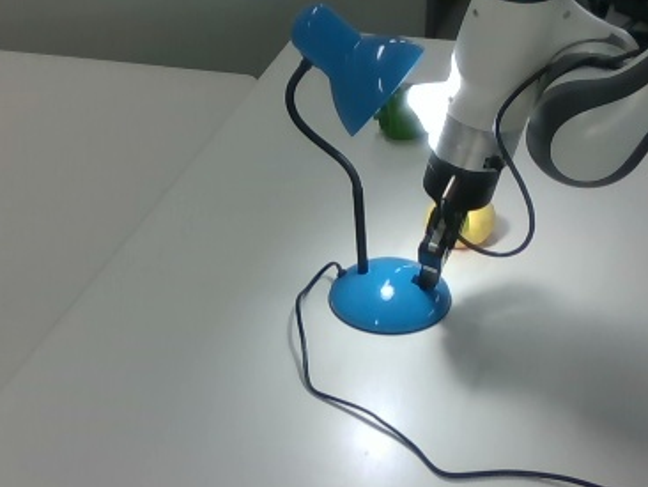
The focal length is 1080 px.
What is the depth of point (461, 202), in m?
1.084
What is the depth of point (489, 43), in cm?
96.3
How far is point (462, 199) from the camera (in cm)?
108.1
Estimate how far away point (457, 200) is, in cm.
108.3
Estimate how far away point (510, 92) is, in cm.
99.0
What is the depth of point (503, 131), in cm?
102.0
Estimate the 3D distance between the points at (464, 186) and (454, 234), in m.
0.075
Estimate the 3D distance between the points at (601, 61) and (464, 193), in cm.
19.5
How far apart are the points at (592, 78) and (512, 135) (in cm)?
12.8
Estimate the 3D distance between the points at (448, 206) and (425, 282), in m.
0.127
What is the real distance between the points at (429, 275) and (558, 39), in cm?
30.7
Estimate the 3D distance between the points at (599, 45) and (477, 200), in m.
0.197
